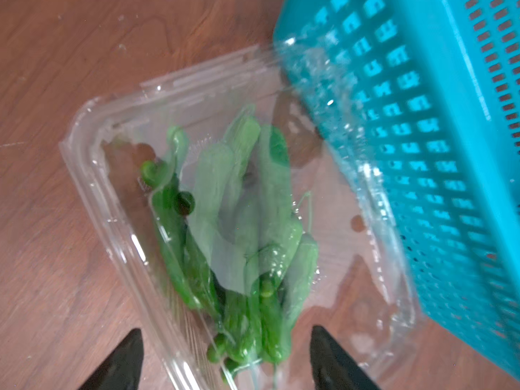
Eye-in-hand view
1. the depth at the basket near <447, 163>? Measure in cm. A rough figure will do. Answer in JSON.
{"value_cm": 11}
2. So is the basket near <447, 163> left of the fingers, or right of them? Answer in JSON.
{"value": "right"}
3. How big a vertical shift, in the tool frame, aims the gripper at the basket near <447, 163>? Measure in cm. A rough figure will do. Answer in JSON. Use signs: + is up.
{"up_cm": 5}
